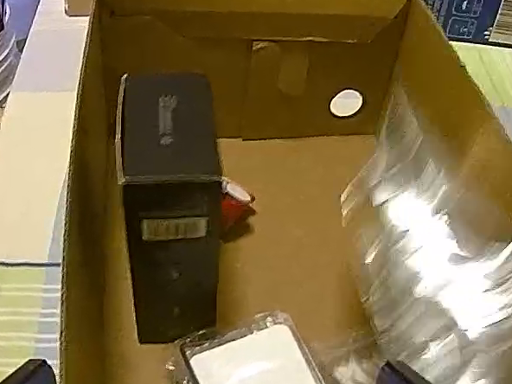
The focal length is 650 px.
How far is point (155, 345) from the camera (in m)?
0.358
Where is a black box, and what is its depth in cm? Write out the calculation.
Pixel: (166, 124)
Endpoints: (124, 211), (221, 200)
Span in pixels = √((221 - 124)² + (211 - 200)²) = 98 px
Physical span ≈ 4.2 cm
Distance from the camera = focal length · physical span / span in pixels = 650 · 4.2 / 98 = 27.9 cm
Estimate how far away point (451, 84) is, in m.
0.359
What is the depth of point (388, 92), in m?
0.457
